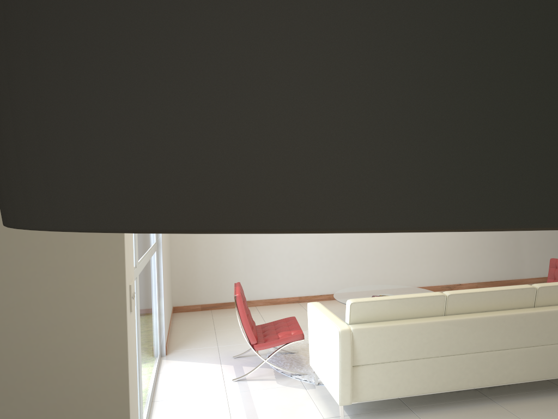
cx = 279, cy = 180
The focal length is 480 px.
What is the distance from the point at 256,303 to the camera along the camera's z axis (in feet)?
25.2

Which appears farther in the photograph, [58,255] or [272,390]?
[272,390]

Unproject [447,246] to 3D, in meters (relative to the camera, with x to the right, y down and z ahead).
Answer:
(2.91, 1.12, 8.31)

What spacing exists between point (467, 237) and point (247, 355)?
4.86 metres

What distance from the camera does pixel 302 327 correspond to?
6.32 m

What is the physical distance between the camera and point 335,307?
7375 millimetres

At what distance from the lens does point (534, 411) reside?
12.1 ft

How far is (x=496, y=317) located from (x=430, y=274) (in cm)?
463

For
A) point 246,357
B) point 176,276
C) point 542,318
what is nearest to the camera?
point 542,318

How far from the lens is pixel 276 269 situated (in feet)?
25.5

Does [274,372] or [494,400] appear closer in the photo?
[494,400]

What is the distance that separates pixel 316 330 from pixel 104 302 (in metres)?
2.69

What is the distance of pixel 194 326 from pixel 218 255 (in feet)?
4.33

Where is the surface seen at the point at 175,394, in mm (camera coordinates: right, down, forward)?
(-926, 1899, 4302)

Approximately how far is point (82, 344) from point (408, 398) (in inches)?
123

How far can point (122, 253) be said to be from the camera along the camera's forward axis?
5.87 feet

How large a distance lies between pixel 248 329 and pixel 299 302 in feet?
10.9

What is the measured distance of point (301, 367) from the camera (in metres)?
4.83

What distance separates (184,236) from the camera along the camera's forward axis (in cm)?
753

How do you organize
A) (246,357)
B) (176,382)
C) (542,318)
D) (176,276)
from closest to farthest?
(542,318) → (176,382) → (246,357) → (176,276)

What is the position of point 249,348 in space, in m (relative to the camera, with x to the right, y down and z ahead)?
(-0.33, 1.92, 5.53)

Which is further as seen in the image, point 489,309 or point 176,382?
point 176,382

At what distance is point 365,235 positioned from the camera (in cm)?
805
